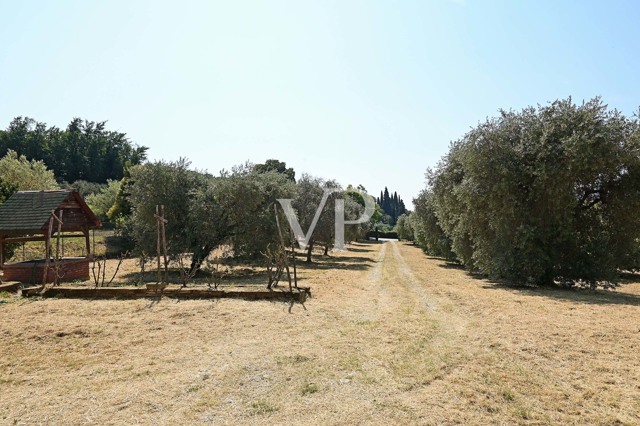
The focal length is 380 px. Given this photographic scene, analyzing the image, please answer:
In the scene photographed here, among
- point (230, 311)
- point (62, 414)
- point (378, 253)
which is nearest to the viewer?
point (62, 414)

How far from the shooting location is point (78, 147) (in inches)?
2831

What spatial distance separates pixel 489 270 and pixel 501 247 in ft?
3.97

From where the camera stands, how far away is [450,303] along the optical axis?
1093cm

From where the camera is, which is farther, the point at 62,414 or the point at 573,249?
the point at 573,249

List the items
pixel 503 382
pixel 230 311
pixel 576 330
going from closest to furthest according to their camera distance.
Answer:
pixel 503 382 < pixel 576 330 < pixel 230 311

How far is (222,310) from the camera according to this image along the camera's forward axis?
9.31 metres

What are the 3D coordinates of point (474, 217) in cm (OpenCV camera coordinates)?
(678, 22, 1640)

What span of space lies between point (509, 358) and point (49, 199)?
1768 cm

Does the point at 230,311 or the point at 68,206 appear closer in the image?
the point at 230,311

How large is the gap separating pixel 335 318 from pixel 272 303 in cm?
222

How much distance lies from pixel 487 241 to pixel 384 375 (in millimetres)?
12819

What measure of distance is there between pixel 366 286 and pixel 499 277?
7083mm

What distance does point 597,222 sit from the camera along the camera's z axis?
587 inches

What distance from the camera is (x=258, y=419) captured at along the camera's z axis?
13.4 ft

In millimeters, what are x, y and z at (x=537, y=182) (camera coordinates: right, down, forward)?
(8168, -1128, 14063)

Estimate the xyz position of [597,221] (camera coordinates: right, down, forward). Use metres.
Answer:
(11.07, 0.34, 14.91)

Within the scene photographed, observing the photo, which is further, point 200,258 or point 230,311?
point 200,258

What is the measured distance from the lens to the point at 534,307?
10.3m

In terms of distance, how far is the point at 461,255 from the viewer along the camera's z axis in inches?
809

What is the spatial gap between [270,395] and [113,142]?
282 ft

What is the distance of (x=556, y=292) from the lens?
44.6ft

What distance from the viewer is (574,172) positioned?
13.6 m
